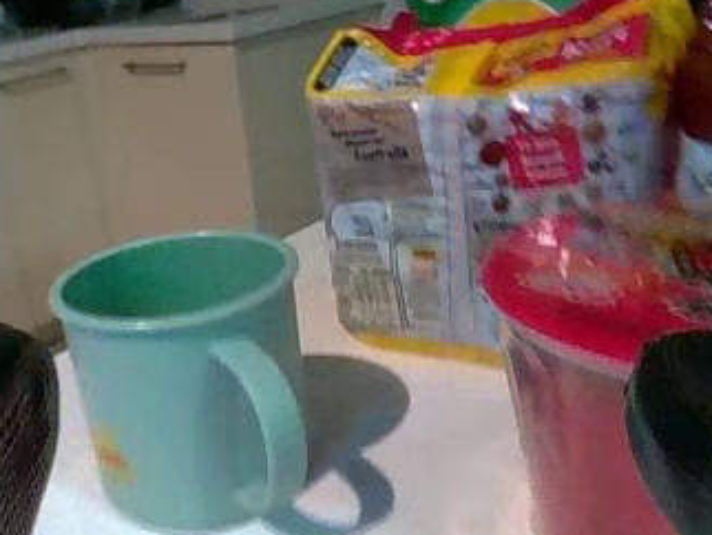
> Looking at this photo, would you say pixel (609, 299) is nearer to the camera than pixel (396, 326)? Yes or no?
yes
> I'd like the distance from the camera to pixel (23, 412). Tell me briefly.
The distance from the camera to pixel (23, 412) is 85 millimetres.
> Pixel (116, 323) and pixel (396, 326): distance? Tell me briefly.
Between pixel (116, 323) and pixel (396, 326), the distance is 160 millimetres.
